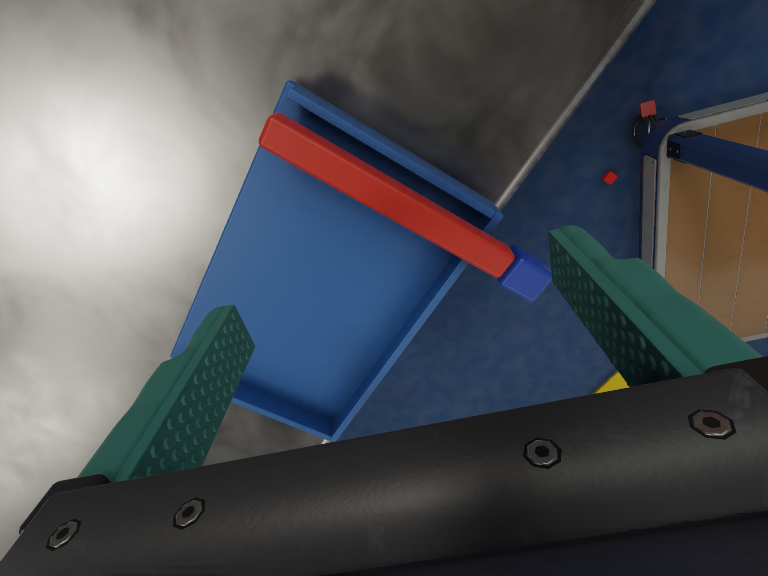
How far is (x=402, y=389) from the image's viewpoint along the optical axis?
1431 millimetres

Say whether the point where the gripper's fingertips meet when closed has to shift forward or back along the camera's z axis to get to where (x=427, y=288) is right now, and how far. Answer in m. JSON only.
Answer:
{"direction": "forward", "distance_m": 0.116}

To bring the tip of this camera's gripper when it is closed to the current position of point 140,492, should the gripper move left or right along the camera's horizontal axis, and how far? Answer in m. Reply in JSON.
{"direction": "left", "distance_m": 0.041}

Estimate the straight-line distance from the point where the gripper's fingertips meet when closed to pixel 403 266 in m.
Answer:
0.11

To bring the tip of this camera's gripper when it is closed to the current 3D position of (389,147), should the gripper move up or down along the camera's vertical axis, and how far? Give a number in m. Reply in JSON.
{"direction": "up", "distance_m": 0.071}

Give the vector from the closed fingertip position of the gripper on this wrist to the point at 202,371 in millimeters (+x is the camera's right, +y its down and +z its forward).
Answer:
(-56, 23, -27)

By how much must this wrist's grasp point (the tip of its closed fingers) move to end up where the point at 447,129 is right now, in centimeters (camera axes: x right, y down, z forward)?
(3.2, -8.7, 7.8)

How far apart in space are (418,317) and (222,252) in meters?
0.12

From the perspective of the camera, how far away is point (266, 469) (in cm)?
6.5

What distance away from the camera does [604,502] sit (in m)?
0.05

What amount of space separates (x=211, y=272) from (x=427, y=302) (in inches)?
5.26

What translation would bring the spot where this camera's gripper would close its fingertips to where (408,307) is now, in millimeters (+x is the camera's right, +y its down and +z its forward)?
(13, 11, 122)

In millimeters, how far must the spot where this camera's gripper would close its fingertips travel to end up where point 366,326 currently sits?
132

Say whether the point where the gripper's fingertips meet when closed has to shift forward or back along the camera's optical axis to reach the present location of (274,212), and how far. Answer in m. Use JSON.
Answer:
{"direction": "forward", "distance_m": 0.092}

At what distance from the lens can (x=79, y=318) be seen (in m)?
0.29

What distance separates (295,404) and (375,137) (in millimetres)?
200

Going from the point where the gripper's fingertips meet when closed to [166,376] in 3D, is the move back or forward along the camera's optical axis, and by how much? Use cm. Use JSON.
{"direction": "back", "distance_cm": 3.2}

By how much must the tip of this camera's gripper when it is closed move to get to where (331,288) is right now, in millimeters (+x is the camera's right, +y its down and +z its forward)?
(-35, -1, 116)

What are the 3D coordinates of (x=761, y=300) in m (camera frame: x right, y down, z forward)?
(0.947, 0.031, 1.076)

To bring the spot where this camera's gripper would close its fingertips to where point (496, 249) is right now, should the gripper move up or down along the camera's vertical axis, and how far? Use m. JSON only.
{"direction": "up", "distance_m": 0.021}
